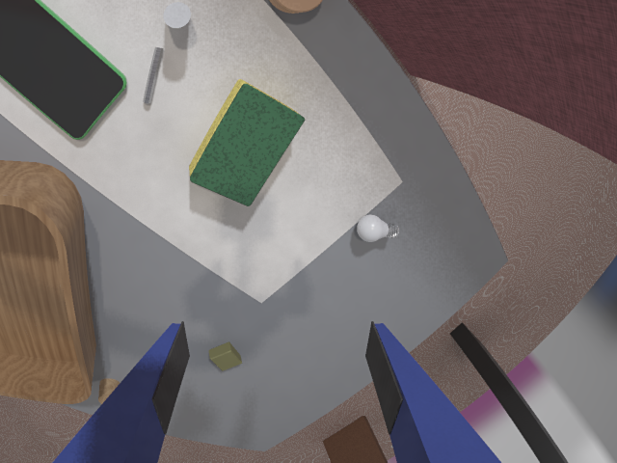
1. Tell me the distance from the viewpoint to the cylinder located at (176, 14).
19.2 cm.
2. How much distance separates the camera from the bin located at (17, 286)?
28.1 cm.
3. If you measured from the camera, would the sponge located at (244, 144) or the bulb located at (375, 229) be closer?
The sponge.
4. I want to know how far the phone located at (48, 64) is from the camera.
19.1 cm.
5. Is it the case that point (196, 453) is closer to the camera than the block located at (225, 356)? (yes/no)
No.
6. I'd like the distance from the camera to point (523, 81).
58.4 cm.
